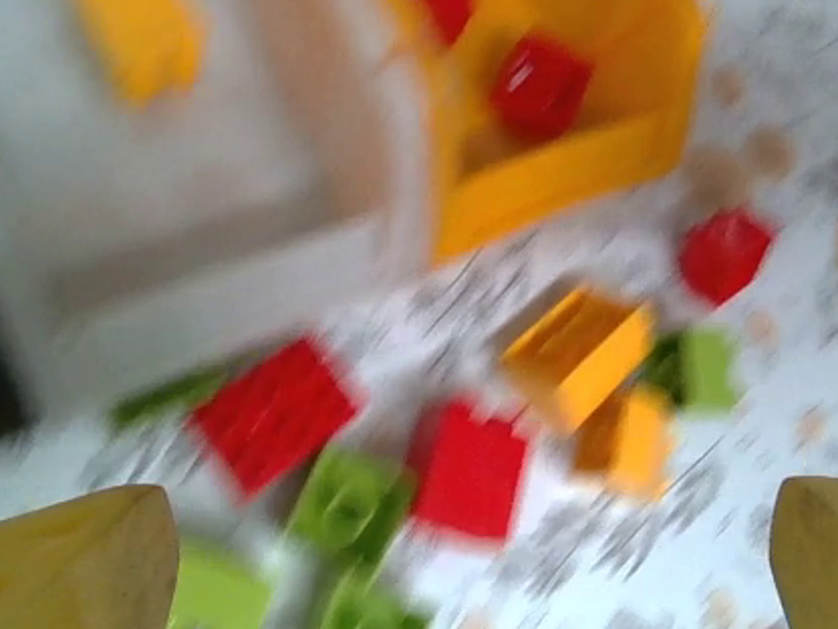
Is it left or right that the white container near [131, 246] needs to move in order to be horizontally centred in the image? right
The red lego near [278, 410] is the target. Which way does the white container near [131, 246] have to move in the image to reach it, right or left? right
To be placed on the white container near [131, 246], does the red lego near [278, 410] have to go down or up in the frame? up
